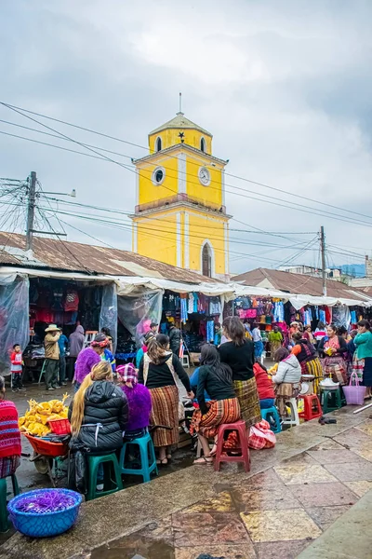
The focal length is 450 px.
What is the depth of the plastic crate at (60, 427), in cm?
479.7
